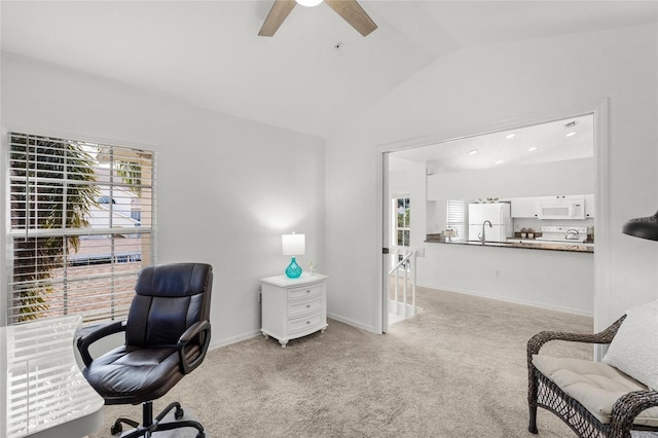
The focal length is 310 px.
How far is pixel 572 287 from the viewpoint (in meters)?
4.54

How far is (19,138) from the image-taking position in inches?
88.0

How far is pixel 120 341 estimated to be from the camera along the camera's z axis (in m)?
2.68

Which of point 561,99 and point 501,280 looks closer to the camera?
point 561,99

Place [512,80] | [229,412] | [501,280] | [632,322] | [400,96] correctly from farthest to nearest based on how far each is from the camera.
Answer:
1. [501,280]
2. [400,96]
3. [512,80]
4. [229,412]
5. [632,322]

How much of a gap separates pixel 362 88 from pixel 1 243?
3.29 meters

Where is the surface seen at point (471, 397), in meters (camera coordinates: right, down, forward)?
(1.06, 1.32, 2.32)

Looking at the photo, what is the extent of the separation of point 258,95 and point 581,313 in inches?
203

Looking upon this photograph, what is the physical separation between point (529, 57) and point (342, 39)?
1555 mm

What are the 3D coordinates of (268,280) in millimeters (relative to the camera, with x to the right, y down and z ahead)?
(-669, 680, 3484)

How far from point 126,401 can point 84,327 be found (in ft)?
4.28

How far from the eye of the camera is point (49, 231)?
7.64 ft

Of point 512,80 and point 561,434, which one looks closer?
point 561,434

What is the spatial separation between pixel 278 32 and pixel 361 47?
2.49ft

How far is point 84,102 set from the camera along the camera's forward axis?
98.6 inches

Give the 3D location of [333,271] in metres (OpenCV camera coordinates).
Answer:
(0.06, 0.71, 4.19)

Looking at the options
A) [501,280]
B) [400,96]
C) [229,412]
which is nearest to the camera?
[229,412]

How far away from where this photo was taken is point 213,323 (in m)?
3.22

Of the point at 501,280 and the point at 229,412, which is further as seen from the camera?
the point at 501,280

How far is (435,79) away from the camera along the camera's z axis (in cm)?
315

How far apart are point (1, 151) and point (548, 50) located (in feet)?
13.5

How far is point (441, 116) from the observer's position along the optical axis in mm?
3121

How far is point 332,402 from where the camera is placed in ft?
7.48
